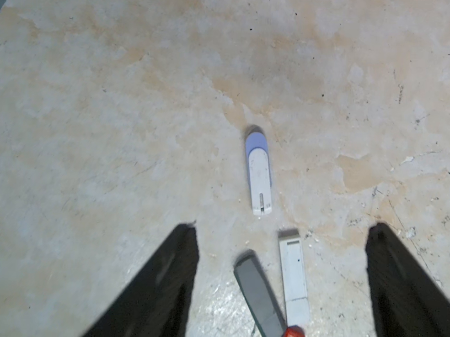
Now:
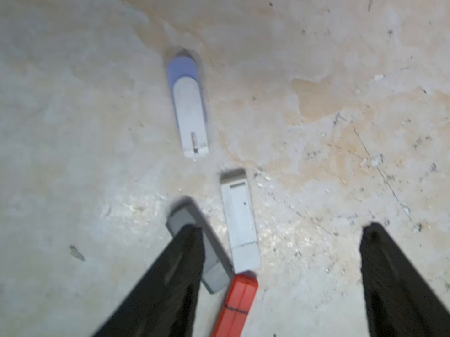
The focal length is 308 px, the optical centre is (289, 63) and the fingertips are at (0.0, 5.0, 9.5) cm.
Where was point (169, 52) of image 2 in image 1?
[246, 128]
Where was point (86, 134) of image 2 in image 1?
[180, 189]
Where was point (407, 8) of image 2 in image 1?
[431, 102]
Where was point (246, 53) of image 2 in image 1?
[303, 132]
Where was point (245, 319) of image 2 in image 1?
out of view
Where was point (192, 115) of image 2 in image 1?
[261, 180]
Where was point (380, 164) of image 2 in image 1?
[413, 236]
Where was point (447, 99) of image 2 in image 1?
out of view
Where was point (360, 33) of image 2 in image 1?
[392, 120]
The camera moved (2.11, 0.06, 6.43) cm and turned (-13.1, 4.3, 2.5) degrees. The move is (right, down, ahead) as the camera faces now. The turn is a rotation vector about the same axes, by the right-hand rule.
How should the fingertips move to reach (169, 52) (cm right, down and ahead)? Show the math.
Same point in image 1: (246, 128)
Lens distortion: small
Without the rotation = (246, 128) rotated by (13.1, -4.3, -2.5) degrees = (225, 59)
Disparity in x = 225 - 169 = 56 px
Pixels from centre = 225 - 289 = -64 px
Depth = (focal length * move right - pixels from centre * move ahead) / disparity = (308 * 2.11 - (-64) * 6.43) / 56 = (649.88 - (-411.52)) / 56 = 1061.4 / 56 = 19.0 cm
Right of the camera = (x - centre x) * depth / focal length = (169 - 289) * 19.0 / 308 = -7.4 cm
Down from the camera = (y - centre y) * depth / focal length = (52 - 63) * 19.0 / 308 = -0.7 cm
Offset = (right, down, depth) - fingertips = (-7.4, -0.7, 19.0) - (0.0, 5.0, 9.5) = (-7.4, -5.7, 9.5) cm
Between the fingers? no
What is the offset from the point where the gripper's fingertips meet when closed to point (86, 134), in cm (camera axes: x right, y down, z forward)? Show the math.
Same point in image 1: (180, 189)
Lens distortion: small
Without the rotation = (180, 189) rotated by (13.1, -4.3, -2.5) degrees = (165, 120)
Disparity in x = 165 - 86 = 79 px
Pixels from centre = 165 - 289 = -124 px
Depth = (focal length * move right - pixels from centre * move ahead) / disparity = (308 * 2.11 - (-124) * 6.43) / 79 = (649.88 - (-797.32)) / 79 = 1447.2 / 79 = 18.3 cm
Right of the camera: about -12.0 cm
Down from the camera: about 4.0 cm
Offset = (right, down, depth) - fingertips = (-12.0, 4.0, 18.3) - (0.0, 5.0, 9.5) = (-12.0, -1.0, 8.8) cm
Between the fingers? no
